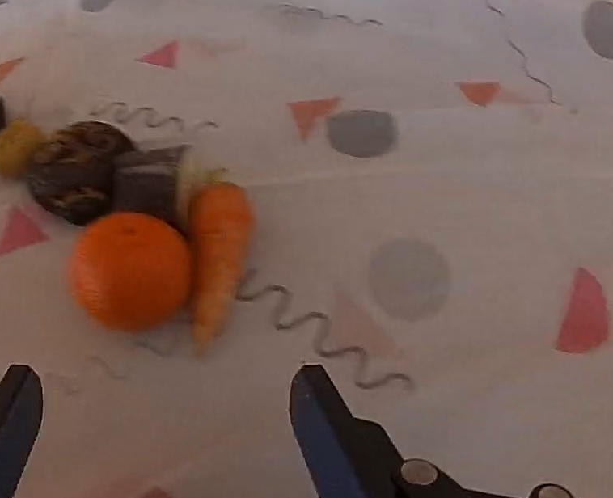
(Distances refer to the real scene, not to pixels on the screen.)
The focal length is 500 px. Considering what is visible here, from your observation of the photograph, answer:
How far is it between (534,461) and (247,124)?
17.1 centimetres

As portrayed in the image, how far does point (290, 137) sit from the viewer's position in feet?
0.67

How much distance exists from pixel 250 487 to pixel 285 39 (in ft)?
0.69

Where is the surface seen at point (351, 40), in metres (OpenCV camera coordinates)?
(0.028, -0.106, 0.242)

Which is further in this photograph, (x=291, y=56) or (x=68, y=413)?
(x=291, y=56)

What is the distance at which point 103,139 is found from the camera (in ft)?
0.59

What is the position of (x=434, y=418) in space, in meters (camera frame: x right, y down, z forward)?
(0.041, 0.049, 0.140)

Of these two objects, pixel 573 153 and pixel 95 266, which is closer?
pixel 95 266

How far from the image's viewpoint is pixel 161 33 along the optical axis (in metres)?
0.25

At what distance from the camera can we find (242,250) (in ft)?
0.54

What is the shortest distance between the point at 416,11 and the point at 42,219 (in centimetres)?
22.1

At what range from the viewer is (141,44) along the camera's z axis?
246mm

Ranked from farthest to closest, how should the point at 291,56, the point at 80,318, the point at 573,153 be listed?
the point at 291,56 > the point at 573,153 > the point at 80,318

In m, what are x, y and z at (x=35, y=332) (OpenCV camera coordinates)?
(-0.093, 0.030, 0.154)

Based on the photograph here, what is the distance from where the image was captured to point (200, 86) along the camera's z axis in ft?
0.74

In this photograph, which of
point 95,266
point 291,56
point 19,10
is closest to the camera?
point 95,266

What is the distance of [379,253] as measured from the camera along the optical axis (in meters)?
0.17

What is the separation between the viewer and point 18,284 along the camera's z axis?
0.539 feet

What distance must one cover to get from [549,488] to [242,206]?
5.03 inches

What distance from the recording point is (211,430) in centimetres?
13.8

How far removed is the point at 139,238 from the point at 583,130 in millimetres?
201

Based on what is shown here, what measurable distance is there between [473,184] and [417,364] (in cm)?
7.7

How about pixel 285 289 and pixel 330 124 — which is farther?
pixel 330 124
